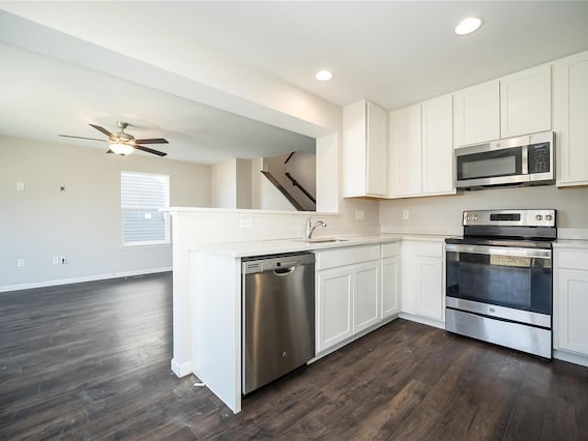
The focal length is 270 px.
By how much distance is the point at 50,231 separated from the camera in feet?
16.4

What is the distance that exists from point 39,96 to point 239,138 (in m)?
2.46

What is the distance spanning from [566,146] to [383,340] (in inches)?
90.5

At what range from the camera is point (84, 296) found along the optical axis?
4.28 m

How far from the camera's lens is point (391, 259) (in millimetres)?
2926

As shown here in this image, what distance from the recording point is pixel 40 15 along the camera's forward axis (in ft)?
4.84

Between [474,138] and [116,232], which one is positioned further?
[116,232]

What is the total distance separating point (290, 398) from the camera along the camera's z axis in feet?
5.90

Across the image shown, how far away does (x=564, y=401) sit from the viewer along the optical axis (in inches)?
66.6

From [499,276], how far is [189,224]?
2.65 meters

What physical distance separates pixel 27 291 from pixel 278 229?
4.73 m

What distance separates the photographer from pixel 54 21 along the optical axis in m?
1.51

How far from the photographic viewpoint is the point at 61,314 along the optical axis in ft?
11.5

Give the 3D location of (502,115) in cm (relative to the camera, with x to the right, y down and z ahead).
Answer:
(197, -99, 253)

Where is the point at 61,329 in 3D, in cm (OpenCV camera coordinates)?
(-247, 117, 302)

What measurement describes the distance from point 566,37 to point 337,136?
200 cm

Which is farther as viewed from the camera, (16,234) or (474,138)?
(16,234)

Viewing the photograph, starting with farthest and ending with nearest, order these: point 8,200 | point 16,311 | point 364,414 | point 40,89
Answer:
1. point 8,200
2. point 16,311
3. point 40,89
4. point 364,414

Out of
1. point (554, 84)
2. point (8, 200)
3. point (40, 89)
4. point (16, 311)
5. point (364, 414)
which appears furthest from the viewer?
point (8, 200)

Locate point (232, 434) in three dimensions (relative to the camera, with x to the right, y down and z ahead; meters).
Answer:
(-0.33, 1.16, 1.50)

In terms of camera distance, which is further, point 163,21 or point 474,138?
point 474,138

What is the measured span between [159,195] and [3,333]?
151 inches

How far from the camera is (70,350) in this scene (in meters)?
2.54
